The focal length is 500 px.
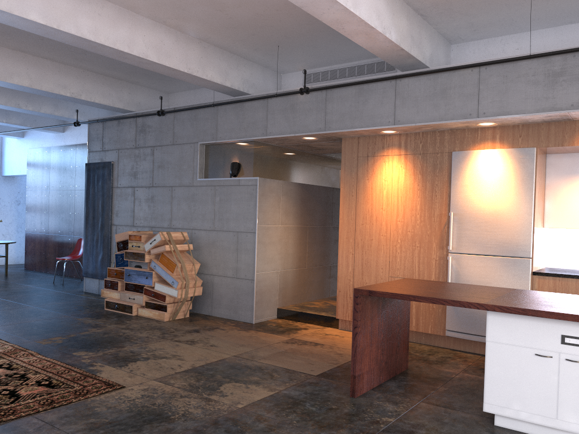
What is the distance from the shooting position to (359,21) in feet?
15.8

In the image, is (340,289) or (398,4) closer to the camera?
(398,4)

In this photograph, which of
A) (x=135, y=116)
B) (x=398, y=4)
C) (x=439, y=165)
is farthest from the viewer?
(x=135, y=116)

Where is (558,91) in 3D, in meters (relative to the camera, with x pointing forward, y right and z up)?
(5.06, 2.50, 1.38)

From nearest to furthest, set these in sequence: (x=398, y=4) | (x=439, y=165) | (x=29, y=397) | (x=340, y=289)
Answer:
(x=29, y=397)
(x=398, y=4)
(x=439, y=165)
(x=340, y=289)

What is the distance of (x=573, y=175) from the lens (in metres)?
5.91

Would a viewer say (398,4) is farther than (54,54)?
No

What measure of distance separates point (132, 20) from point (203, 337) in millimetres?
3980

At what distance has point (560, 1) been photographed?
17.6ft

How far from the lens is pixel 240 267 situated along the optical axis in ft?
24.6

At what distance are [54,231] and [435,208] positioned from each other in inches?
390

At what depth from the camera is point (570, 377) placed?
139 inches

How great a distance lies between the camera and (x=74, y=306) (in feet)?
27.1

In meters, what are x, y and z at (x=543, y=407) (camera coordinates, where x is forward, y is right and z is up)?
(3.64, 1.69, -1.31)

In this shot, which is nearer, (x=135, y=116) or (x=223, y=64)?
(x=223, y=64)

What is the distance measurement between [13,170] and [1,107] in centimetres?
484

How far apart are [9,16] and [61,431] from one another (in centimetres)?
400

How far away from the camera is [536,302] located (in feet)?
12.8

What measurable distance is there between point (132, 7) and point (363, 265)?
4.30 meters

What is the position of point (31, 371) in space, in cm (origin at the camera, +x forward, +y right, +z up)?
(476, -265, -137)

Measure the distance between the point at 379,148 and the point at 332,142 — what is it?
3.24ft

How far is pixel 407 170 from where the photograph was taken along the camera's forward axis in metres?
6.51

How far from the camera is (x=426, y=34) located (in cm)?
603
